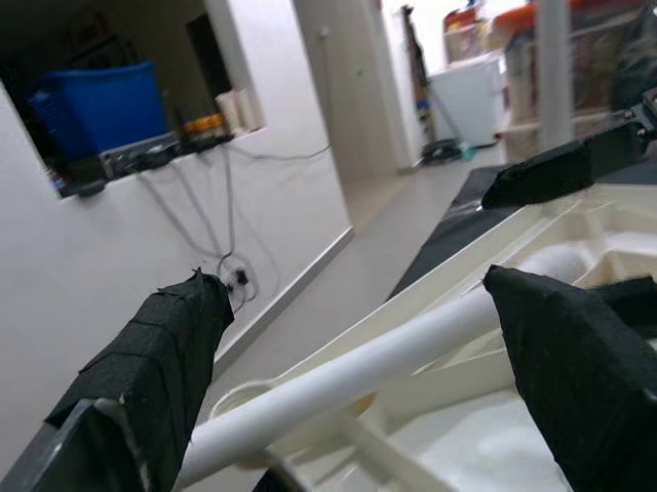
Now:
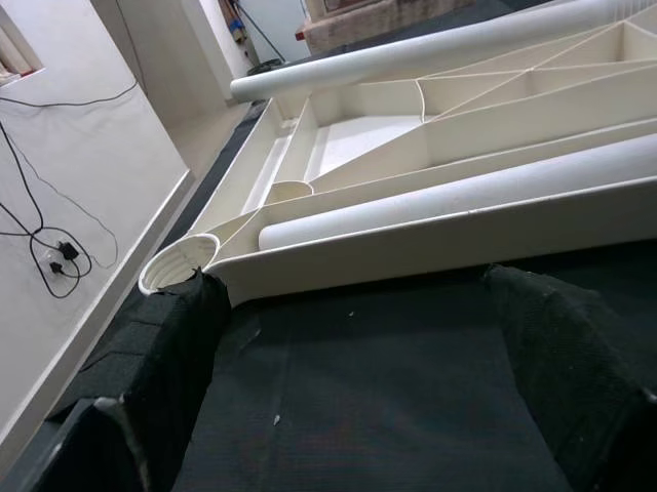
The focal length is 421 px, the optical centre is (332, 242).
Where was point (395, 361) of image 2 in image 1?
out of view
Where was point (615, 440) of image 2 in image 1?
on the gripper
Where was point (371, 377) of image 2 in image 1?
out of view
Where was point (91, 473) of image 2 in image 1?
on the gripper
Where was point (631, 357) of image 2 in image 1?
on the gripper
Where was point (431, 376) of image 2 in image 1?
out of view
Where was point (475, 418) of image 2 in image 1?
out of view
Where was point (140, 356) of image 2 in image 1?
on the gripper
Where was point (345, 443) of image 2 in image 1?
out of view
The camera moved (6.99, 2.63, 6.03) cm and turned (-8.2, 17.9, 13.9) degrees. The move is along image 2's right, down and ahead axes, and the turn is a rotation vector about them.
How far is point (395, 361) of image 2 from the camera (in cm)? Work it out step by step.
Same point in image 1: out of view, so can't triangulate
Depth ≈ 17.5 cm
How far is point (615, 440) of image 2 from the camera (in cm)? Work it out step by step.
Same point in image 1: it moves with the camera, so can't triangulate
Depth ≈ 6.2 cm
